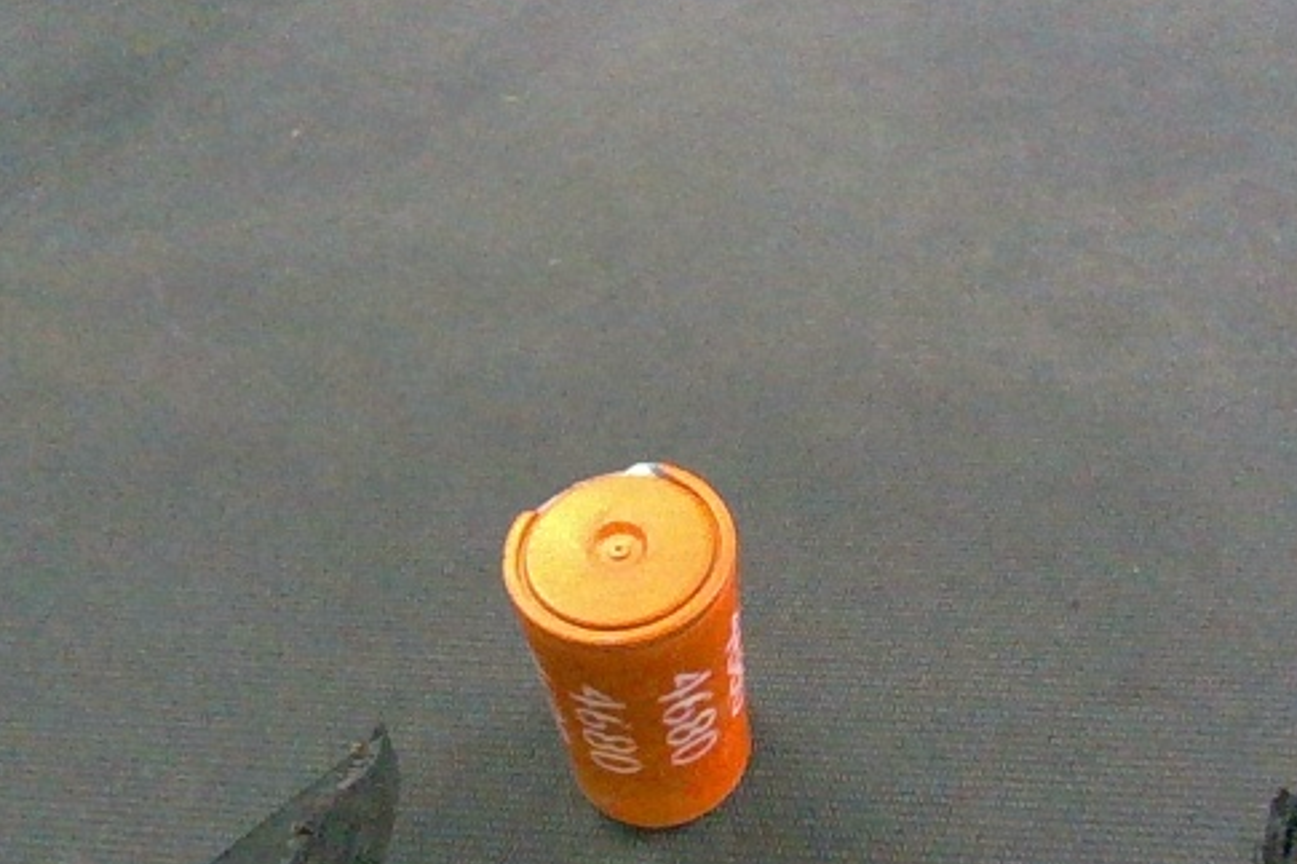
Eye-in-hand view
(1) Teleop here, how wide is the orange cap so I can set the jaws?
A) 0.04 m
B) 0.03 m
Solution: A
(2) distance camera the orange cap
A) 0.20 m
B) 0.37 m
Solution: A
